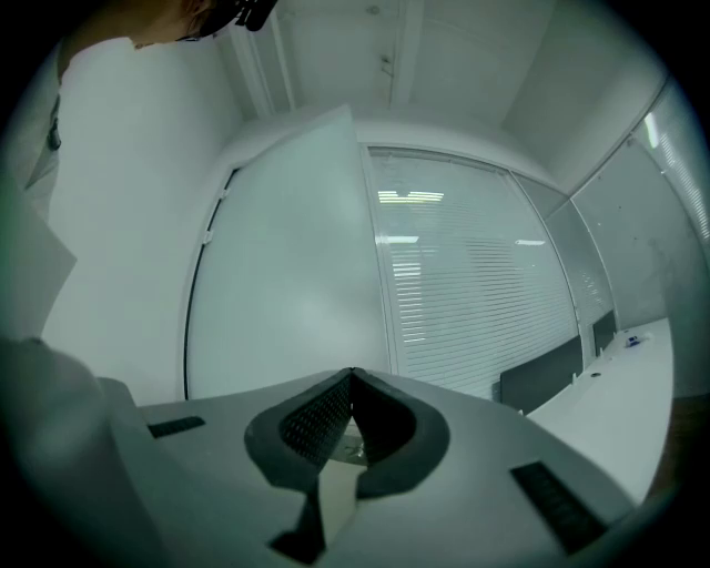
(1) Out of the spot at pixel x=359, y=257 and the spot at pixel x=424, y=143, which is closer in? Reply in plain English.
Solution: The spot at pixel x=359, y=257 is the nearer one.
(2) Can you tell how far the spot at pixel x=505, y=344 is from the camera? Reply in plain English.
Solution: About 21.6 inches.
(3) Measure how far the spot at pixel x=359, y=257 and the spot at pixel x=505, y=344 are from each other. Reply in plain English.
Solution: Around 28.9 inches.
